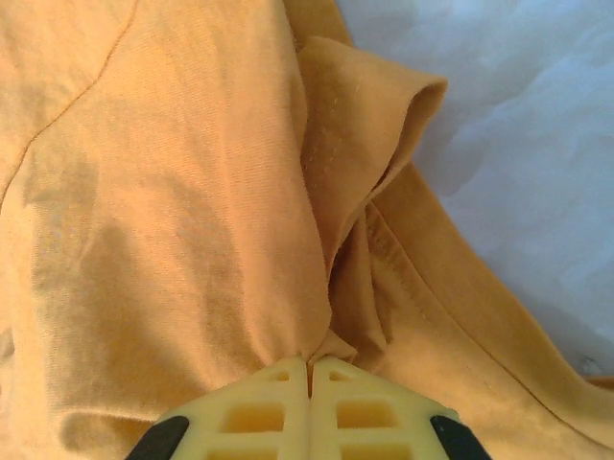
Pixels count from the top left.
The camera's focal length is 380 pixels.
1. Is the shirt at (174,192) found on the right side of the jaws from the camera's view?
no
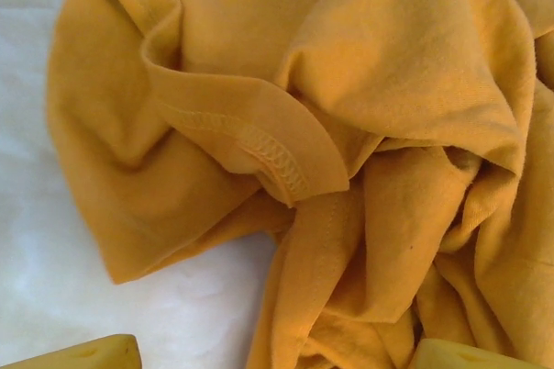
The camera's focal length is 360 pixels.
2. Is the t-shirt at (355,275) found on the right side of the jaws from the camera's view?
yes
